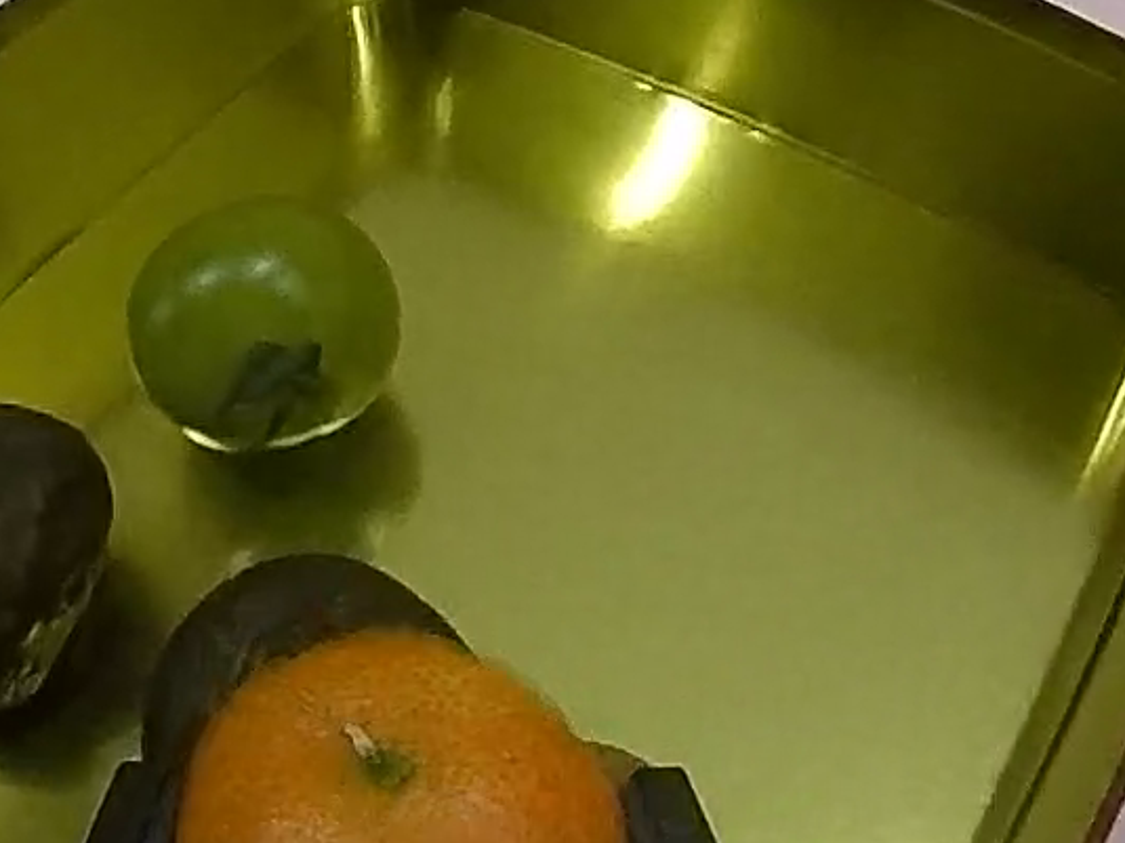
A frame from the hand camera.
<question>Move the green fruit seen at (263, 322), not the camera: which way, horizontally, gets it centred in the image?
A: right
B: left</question>
<answer>A</answer>
<question>Is the green fruit seen at (263, 322) wider than a width of 8 cm?
A: Yes
B: No</question>
<answer>B</answer>
